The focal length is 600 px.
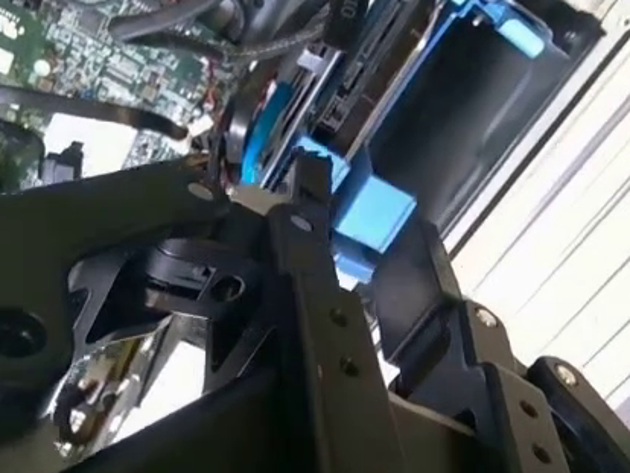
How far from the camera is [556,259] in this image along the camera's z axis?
0.41 meters

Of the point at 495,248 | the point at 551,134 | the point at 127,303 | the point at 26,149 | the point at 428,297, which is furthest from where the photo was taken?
the point at 495,248

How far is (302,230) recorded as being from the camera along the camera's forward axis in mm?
112

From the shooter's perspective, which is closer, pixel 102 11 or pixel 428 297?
pixel 428 297

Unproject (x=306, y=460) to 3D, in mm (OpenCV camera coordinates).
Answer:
(-1, 25, 68)

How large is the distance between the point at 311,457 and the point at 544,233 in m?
0.38

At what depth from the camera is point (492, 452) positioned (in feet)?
0.28

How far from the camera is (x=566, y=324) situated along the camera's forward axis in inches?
17.36

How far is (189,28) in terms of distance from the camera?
32.7 centimetres

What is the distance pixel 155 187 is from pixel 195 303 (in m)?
0.02

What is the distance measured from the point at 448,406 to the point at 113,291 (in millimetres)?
61

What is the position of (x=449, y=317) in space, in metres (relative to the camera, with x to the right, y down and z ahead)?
(0.028, 0.016, 0.122)

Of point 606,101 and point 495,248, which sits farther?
point 495,248

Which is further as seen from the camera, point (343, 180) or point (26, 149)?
point (26, 149)

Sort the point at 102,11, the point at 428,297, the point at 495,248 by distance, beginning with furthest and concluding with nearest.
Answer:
the point at 495,248 > the point at 102,11 > the point at 428,297

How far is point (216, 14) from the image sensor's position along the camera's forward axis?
0.33m

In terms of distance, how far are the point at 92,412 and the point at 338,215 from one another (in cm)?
25.4

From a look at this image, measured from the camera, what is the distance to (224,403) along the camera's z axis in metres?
0.08

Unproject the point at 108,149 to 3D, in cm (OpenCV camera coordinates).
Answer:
(-12.0, -5.1, 35.5)

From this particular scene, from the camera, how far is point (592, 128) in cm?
37.2

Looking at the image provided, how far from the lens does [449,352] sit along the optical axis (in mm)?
116

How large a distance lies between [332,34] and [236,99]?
4.38 inches

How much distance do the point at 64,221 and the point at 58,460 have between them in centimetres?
3.3
